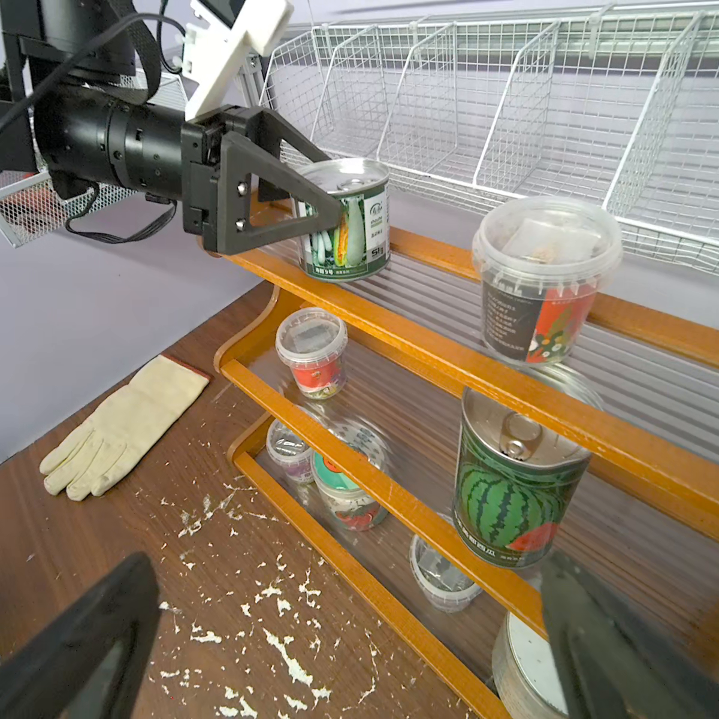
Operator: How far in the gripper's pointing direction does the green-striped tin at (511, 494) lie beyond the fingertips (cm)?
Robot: Only counting the approach direction, the green-striped tin at (511, 494) is forward of the fingertip plane by 10.7 cm.
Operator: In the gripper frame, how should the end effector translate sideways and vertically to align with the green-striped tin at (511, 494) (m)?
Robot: Aligning the claw with the green-striped tin at (511, 494) in the gripper's own frame takes 0.093 m right and 0.081 m down.
